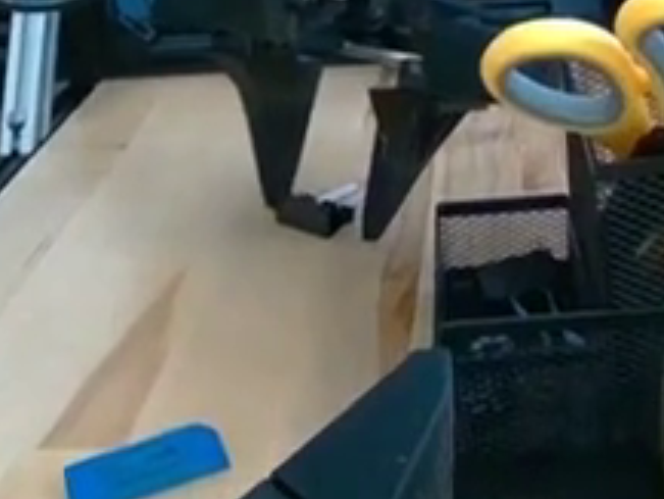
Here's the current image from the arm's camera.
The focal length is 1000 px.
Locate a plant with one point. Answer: I can't tell, because I don't see any plant.
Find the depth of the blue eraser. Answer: The depth is 338 millimeters.
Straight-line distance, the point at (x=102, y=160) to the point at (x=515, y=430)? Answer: My estimate is 332 millimeters.
